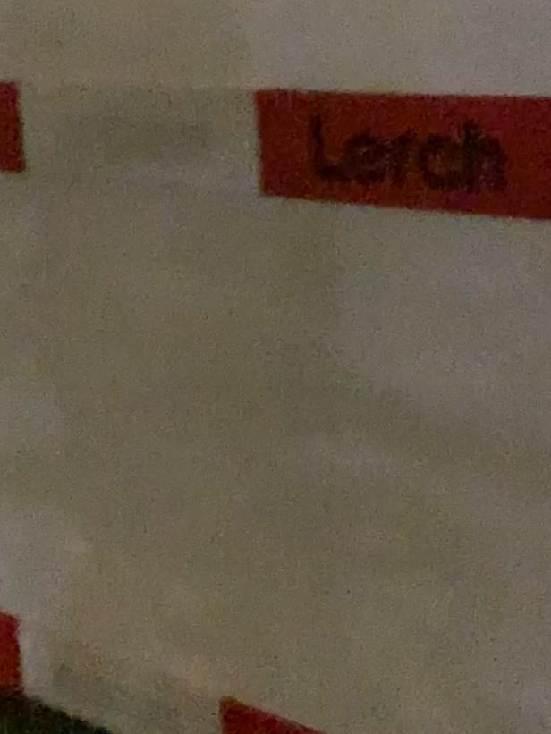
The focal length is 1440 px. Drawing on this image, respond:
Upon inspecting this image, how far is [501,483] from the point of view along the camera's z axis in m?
1.91

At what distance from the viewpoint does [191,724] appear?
95.1 inches

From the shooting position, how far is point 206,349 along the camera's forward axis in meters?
2.20

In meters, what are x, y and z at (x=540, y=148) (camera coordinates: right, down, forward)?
(0.32, -0.26, 1.71)

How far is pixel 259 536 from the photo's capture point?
88.1 inches

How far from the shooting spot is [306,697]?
7.39ft

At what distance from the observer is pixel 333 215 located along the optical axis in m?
1.97

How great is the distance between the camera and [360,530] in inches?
82.5

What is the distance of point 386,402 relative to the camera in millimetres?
1996

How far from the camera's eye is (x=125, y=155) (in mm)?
2186

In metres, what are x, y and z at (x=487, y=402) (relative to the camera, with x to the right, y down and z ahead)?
(0.28, 0.05, 1.89)
